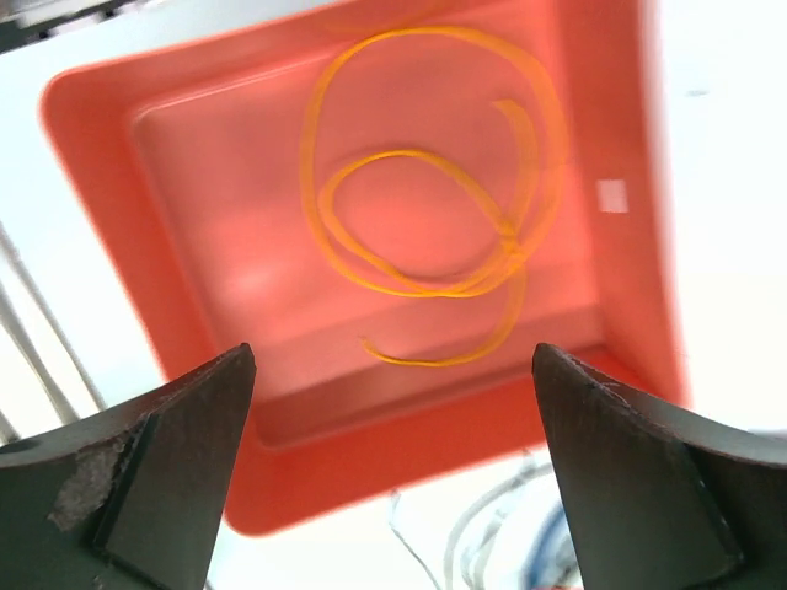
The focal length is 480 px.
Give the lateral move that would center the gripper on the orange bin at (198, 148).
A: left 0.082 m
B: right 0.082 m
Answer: A
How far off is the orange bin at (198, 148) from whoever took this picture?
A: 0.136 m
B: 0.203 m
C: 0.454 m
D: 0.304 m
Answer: B
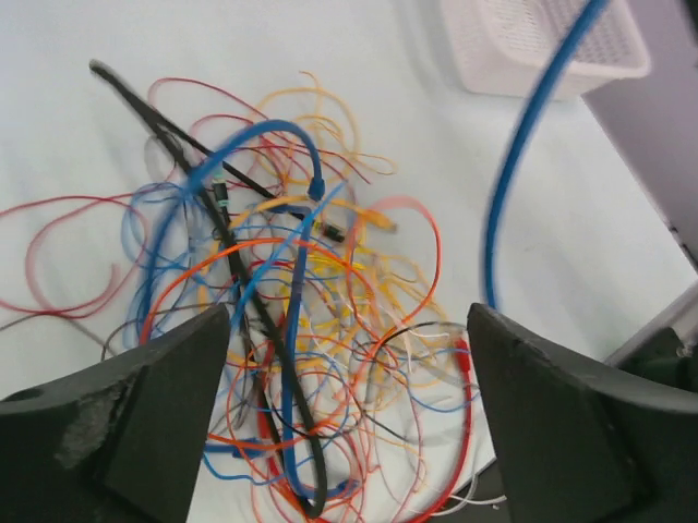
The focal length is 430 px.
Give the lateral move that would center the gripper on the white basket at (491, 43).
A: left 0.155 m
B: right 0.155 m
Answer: B
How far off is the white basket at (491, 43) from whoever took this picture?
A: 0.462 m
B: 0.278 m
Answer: A
